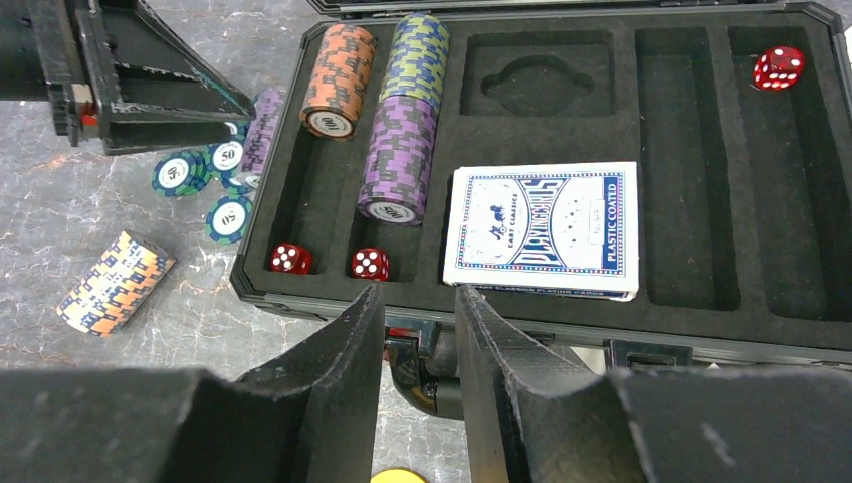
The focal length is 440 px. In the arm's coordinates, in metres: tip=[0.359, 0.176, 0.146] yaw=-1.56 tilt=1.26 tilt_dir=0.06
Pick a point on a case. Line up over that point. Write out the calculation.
Case: at (608, 81)
Going straight down, the gripper lands at: (445, 329)
Offset right in the picture ≈ 0.103 m
Offset up in the picture ≈ 0.152 m
Picture right, in the arm's axes = (cos(yaw), sin(yaw)) = (cos(-1.56), sin(-1.56)) = (0.011, -1.000)
Picture up, in the arm's axes = (-sin(yaw), cos(yaw)) = (1.000, 0.011)
Move = offset right × picture right + offset up × picture up = 0.103 × (0.011, -1.000) + 0.152 × (1.000, 0.011) = (0.153, -0.101) m
Goal = tip + move = (0.359, 0.176) + (0.153, -0.101) = (0.512, 0.075) m
Length of the move = √(0.153² + (-0.101)²) = 0.183 m
Already lined up (within 0.02 m)? 0.183 ≥ 0.02, so no
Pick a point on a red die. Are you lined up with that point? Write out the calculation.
Red die: at (779, 65)
Going straight down, the gripper lands at: (445, 329)
Offset right in the picture ≈ 0.195 m
Offset up in the picture ≈ 0.146 m
Picture right, in the arm's axes = (cos(yaw), sin(yaw)) = (cos(-1.56), sin(-1.56)) = (0.011, -1.000)
Picture up, in the arm's axes = (-sin(yaw), cos(yaw)) = (1.000, 0.011)
Move = offset right × picture right + offset up × picture up = 0.195 × (0.011, -1.000) + 0.146 × (1.000, 0.011) = (0.148, -0.193) m
Goal = tip + move = (0.359, 0.176) + (0.148, -0.193) = (0.507, -0.017) m
Length of the move = √(0.148² + (-0.193)²) = 0.243 m
Lined up (within 0.02 m)? 0.243 ≥ 0.02, so no
